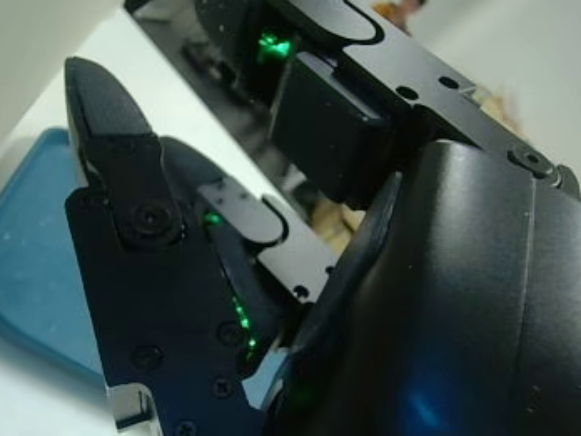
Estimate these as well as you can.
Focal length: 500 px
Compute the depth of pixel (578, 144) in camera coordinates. 331.1 cm
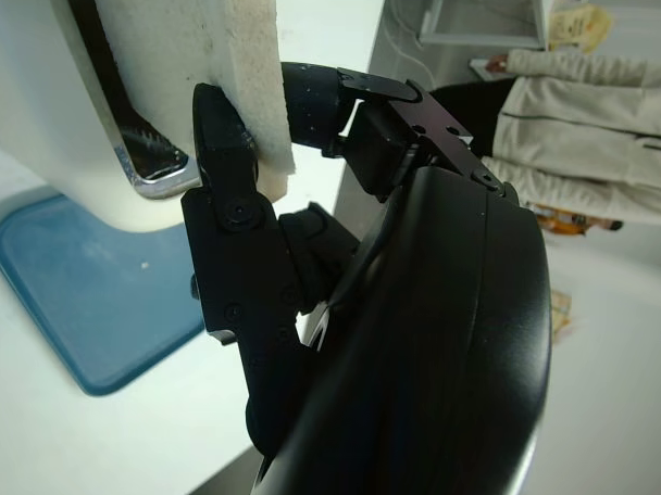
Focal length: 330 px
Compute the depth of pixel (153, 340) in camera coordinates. 40.1 cm
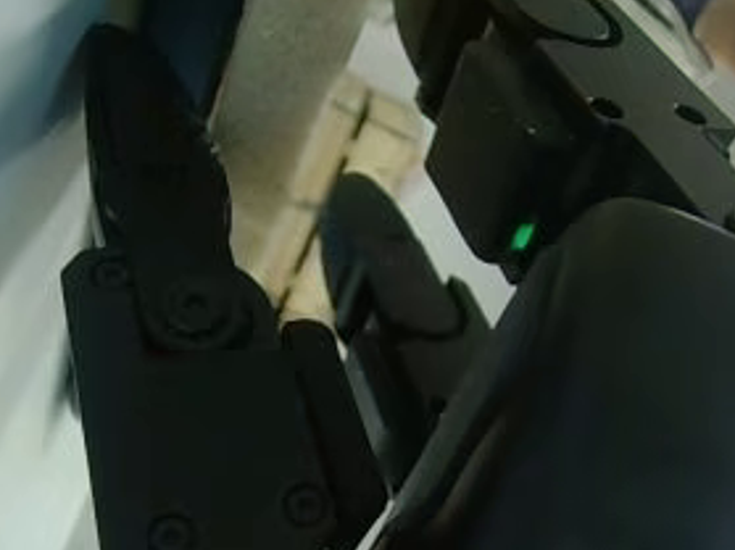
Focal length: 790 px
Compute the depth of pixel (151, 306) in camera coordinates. 8.4 cm
